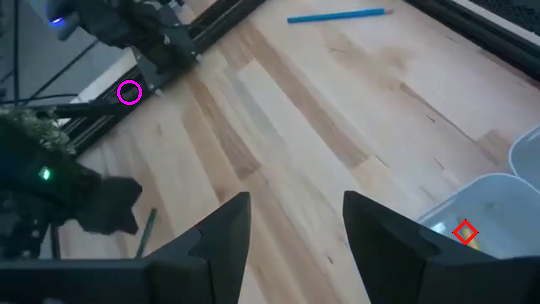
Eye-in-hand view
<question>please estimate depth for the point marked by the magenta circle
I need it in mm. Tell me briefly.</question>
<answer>Somewhere near 550 mm.</answer>
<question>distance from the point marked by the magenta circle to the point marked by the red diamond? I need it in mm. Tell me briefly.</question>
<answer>roughly 593 mm</answer>
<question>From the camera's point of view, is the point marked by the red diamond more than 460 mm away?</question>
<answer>Nope</answer>
